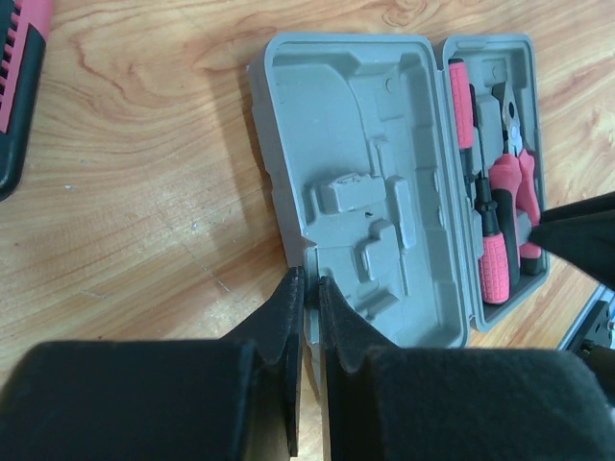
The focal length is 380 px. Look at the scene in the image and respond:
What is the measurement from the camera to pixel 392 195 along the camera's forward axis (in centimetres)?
21.7

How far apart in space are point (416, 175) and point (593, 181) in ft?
1.124

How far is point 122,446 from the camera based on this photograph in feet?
0.094

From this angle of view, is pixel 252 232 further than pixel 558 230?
No

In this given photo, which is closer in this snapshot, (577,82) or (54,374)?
(54,374)

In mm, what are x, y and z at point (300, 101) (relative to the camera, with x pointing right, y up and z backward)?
(-6, 65, -185)

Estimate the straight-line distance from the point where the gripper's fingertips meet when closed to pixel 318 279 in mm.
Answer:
16

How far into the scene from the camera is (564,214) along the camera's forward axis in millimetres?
245

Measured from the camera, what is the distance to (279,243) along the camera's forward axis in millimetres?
190

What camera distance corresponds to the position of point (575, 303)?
433 millimetres

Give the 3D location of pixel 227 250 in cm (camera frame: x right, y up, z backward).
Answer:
(-4.0, -0.8, -17.4)

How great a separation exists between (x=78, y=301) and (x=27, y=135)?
2.38 inches

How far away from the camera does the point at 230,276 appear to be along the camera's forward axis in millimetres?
175

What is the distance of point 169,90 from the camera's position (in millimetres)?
154

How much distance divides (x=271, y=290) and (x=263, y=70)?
0.336ft

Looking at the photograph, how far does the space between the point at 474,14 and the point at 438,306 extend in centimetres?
21.9

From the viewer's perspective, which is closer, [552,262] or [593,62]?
[552,262]

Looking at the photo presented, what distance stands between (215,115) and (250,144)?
0.020 meters

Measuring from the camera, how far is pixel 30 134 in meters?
0.119

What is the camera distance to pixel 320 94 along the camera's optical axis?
191 millimetres

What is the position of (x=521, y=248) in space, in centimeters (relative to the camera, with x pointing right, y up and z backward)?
(16.9, -1.2, -30.4)

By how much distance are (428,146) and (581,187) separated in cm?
30.6

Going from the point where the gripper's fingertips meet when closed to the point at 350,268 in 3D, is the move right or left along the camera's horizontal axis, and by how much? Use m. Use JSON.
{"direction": "right", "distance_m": 0.021}

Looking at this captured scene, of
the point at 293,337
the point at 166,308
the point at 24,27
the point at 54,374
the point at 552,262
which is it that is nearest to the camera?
the point at 54,374

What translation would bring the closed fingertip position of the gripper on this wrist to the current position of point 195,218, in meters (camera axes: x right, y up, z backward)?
(-0.051, 0.025, -0.015)

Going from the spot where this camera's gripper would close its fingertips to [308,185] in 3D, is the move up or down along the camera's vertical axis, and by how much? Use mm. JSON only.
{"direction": "up", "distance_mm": 43}

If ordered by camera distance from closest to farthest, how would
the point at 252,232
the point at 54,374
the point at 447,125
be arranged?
the point at 54,374 < the point at 252,232 < the point at 447,125
